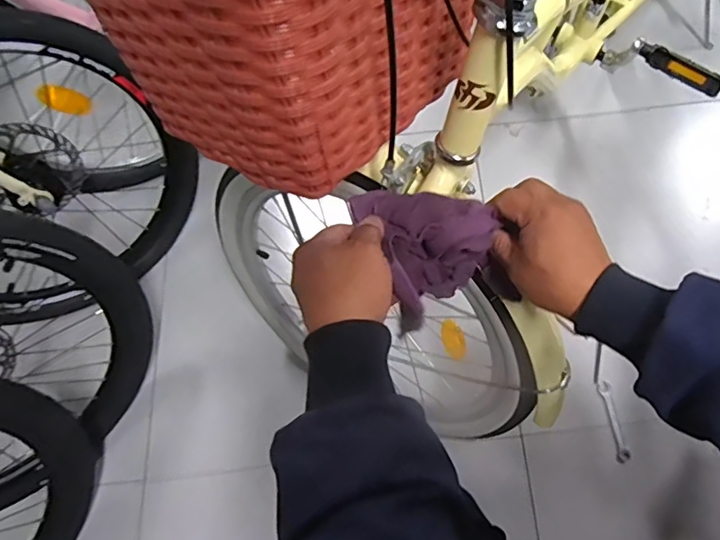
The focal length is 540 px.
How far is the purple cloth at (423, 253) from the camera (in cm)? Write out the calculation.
Edge pixels: (352, 221), (511, 221)
True size ≈ 13.8 cm
Apparent size = 511 - 352 = 159 px
Distance = focal length · true size / apparent size = 540 · 13.8 / 159 = 46.9 cm
